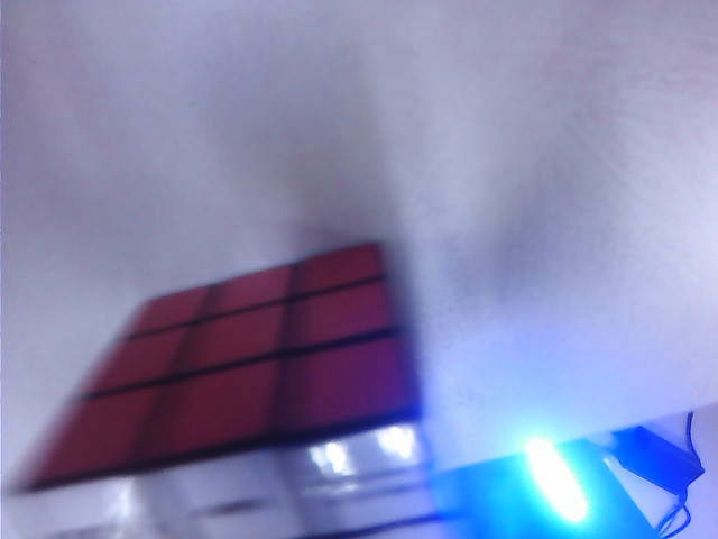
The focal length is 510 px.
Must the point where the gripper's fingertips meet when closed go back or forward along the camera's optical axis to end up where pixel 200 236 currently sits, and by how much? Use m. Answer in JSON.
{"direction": "forward", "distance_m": 0.021}

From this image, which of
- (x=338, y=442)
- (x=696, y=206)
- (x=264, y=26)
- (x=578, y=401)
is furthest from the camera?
(x=578, y=401)

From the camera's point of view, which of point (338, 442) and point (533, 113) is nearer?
point (338, 442)

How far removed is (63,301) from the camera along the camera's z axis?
0.399ft

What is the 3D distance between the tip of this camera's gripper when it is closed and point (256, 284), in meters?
0.043

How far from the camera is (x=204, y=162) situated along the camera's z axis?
4.28 inches

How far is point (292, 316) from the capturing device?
0.098 meters

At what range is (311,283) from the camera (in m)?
0.108

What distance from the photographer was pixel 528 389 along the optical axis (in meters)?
0.140

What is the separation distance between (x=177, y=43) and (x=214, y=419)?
0.233ft

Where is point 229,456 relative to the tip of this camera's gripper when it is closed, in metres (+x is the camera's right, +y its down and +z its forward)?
(-0.010, -0.012, -0.024)

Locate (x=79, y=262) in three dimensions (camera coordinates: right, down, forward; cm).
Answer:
(-6.6, -0.2, 11.7)

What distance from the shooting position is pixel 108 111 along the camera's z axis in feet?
0.339

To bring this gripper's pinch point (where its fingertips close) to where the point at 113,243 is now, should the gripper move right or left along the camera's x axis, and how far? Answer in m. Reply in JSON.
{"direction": "left", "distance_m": 0.048}

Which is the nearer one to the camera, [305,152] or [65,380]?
[305,152]

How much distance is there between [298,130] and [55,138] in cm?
5.0

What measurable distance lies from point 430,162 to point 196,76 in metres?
0.051

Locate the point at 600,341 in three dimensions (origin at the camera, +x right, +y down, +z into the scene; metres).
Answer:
(0.061, 0.019, 0.135)

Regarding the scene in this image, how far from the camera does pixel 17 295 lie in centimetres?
12.0

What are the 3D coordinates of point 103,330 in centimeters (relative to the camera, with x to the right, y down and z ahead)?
(-6.5, 1.5, 12.6)

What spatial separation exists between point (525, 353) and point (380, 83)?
0.078 meters

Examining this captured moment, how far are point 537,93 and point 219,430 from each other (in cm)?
8.9

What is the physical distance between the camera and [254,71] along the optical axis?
0.333ft

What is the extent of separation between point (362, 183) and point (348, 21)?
0.032 meters

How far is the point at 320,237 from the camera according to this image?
118mm

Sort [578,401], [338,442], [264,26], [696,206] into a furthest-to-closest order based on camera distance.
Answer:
[578,401] → [696,206] → [264,26] → [338,442]

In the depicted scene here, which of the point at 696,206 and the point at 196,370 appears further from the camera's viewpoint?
the point at 696,206
